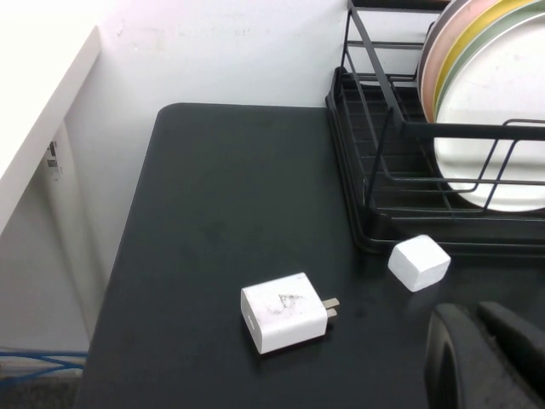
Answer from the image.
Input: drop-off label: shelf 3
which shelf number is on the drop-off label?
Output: the drop-off label says shelf 3.
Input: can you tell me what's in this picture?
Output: a white plug adapter and a small white cube sit on a black surface beside a black dish rack holding colorful plates.
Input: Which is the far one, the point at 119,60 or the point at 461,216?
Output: The point at 119,60
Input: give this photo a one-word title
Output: tabletop
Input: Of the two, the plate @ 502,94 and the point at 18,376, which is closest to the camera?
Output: The plate @ 502,94
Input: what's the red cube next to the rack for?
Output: the cube next to the rack is actually white, and i can't tell what it's for.
